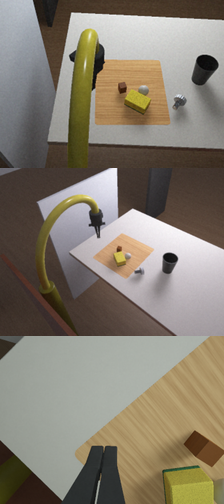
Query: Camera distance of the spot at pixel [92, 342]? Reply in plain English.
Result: In this image, the depth of the spot at pixel [92, 342] is roughly 20.6 cm.
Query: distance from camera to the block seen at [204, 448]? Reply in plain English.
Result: The block seen at [204, 448] is at a depth of 20.1 cm.
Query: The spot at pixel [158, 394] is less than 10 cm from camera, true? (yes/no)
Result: no
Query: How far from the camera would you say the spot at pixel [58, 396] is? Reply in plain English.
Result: The spot at pixel [58, 396] lies at roughly 22.8 cm from the camera.
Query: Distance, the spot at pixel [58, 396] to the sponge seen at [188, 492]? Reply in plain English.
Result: As the crow flies, the spot at pixel [58, 396] to the sponge seen at [188, 492] is 21.9 cm.
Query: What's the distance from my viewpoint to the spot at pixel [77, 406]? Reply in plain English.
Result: The spot at pixel [77, 406] lies at roughly 23.1 cm from the camera.
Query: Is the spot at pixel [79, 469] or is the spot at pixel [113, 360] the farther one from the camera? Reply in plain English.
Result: When the spot at pixel [79, 469] and the spot at pixel [113, 360] are compared by camera distance, the farther is the spot at pixel [79, 469].
